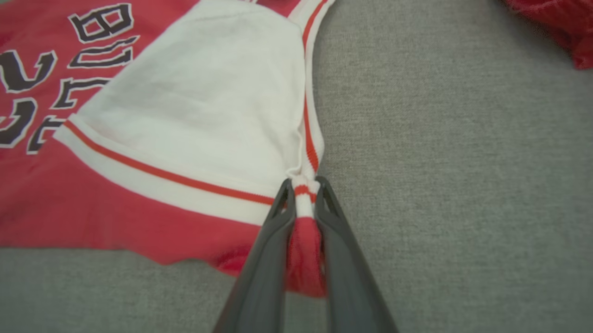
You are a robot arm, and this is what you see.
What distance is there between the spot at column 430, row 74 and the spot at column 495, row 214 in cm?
7.5 centimetres.
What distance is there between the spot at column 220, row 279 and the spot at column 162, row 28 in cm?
16.6 centimetres.
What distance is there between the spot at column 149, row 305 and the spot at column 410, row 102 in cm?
16.3 centimetres.
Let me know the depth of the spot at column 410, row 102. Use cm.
11.6 centimetres.
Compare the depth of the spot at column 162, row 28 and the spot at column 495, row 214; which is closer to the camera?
The spot at column 495, row 214.
